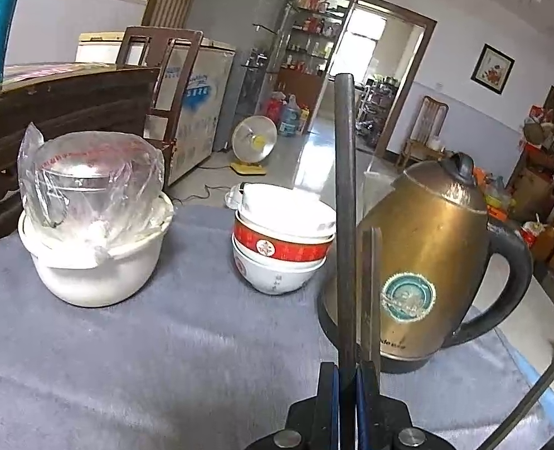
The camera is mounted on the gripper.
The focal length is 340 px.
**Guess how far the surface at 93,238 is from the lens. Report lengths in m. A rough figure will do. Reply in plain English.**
I'd say 0.3 m.

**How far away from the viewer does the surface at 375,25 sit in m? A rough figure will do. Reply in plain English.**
That's 3.8 m.

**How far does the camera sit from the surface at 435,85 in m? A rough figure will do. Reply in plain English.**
Maybe 3.8 m.

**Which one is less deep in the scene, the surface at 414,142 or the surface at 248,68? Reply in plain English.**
The nearer one is the surface at 248,68.

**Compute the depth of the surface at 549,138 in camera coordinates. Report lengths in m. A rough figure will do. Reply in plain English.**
The depth is 3.6 m.

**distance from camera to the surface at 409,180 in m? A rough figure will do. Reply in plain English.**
Close to 0.3 m.

